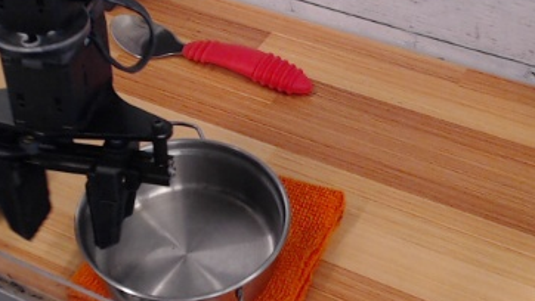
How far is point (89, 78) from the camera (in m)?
0.379
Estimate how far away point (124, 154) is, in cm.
38.2
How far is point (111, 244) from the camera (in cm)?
40.8
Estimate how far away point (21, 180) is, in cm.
40.3
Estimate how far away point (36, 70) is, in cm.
35.5
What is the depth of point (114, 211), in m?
0.393
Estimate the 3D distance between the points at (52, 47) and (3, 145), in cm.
6.9
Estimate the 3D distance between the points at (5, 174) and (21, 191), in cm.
1.5
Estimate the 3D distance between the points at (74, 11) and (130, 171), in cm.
7.4
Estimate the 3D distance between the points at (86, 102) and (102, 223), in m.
0.056
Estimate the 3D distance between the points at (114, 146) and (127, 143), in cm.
0.6
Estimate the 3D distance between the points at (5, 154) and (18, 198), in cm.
2.3
